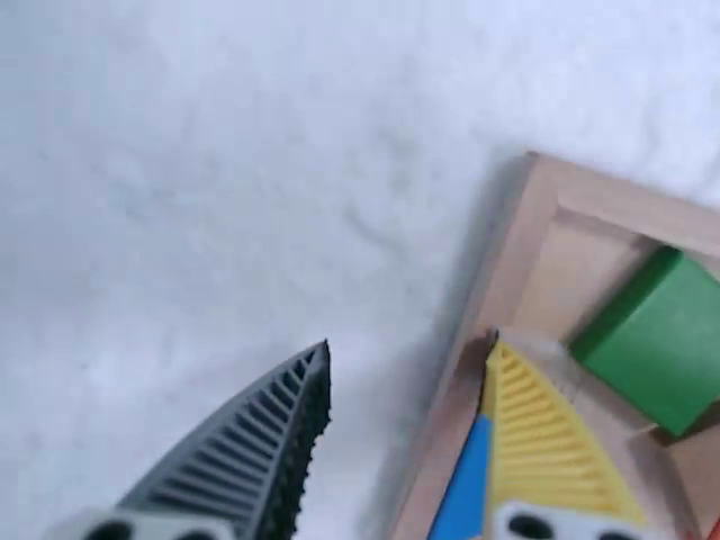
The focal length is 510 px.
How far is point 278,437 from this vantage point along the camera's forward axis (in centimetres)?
9.4

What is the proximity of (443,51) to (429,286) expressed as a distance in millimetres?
55

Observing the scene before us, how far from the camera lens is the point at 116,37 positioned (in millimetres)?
112

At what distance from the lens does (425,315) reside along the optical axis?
0.426 ft

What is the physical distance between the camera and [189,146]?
119 mm

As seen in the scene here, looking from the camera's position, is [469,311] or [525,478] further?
[469,311]

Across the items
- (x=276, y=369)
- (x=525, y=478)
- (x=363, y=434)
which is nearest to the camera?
(x=525, y=478)

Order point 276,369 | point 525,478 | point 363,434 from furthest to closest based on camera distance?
1. point 363,434
2. point 276,369
3. point 525,478

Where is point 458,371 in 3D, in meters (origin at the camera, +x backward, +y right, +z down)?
(-0.124, 0.024, 0.025)

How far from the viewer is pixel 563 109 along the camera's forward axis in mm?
117

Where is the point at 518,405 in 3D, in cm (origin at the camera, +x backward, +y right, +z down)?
(-10.1, 3.1, 2.6)

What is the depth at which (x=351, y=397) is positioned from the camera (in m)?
0.14

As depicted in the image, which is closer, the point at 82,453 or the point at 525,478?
the point at 525,478

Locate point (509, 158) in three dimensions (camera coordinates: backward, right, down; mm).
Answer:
(-120, 35, -27)

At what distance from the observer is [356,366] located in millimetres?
133

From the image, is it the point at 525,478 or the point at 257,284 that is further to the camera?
the point at 257,284

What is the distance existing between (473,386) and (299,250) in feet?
0.18

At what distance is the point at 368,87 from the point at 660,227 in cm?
7.5

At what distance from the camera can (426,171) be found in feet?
0.40

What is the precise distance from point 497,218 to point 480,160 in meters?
0.01

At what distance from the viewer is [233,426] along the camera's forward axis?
0.10 m

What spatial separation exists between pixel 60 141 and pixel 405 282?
88 mm

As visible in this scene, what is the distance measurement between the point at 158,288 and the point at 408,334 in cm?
6.4
